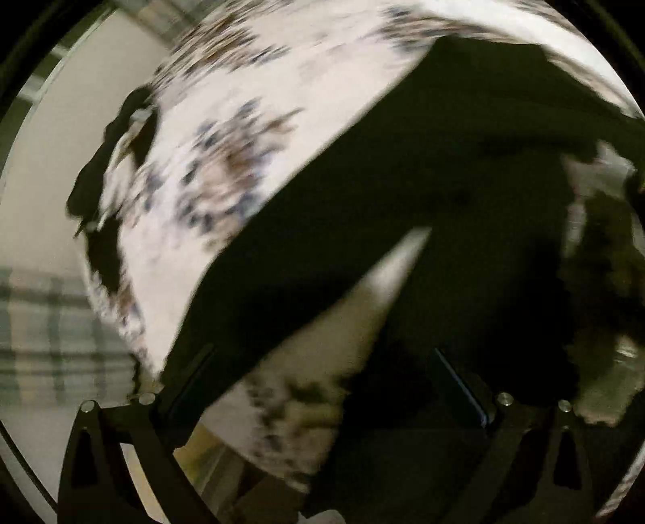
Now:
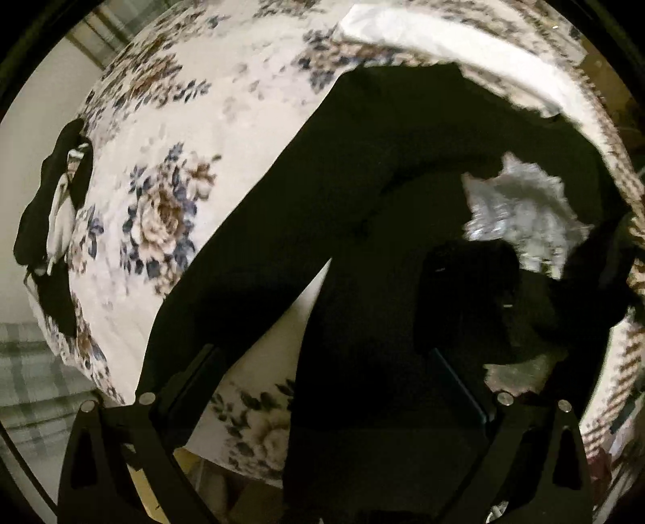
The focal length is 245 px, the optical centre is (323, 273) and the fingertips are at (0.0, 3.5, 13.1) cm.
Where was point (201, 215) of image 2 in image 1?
[272, 167]
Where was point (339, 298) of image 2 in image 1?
[416, 281]
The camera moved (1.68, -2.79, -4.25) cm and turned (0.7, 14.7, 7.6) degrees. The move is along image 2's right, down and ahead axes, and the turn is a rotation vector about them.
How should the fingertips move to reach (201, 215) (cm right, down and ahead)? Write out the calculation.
Match in image 1: (272, 167)
Lens distortion: large, but it mostly cancels out here
With the camera's turn undone = (272, 167) rotated by (-0.7, -14.7, -7.6) degrees = (186, 173)
Shift in y = 173 - 215 = -42 px
Pixels from centre = 173 - 273 = -100 px
Depth = (focal length · move down - pixels from centre · move ahead) / shift = (245 · (-2.79) - (-100) · (-4.25)) / (-42) = (-683.55 - 425) / (-42) = -1108.55 / (-42) = 26.4 cm
Right of the camera ≈ -14.7 cm
Down from the camera ≈ -6.9 cm
Offset = (right, down, depth) - fingertips = (-14.7, -6.9, 26.4) - (0.0, 3.5, 13.1) = (-14.7, -10.4, 13.3) cm
Would the fingertips close on that exact spot? no
